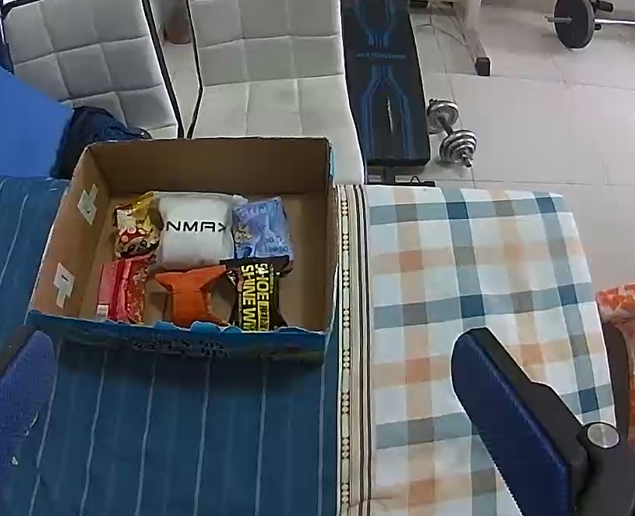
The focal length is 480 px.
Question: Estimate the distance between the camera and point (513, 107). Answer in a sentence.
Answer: The picture puts point (513, 107) at a depth of 71.3 inches.

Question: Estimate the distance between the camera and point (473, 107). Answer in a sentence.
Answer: The picture puts point (473, 107) at a depth of 70.9 inches.

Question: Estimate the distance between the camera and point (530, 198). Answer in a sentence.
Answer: The picture puts point (530, 198) at a depth of 26.8 inches.

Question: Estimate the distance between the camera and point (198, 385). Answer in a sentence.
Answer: The picture puts point (198, 385) at a depth of 21.8 inches.

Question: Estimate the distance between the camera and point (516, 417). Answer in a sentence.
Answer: The picture puts point (516, 417) at a depth of 3.5 inches.

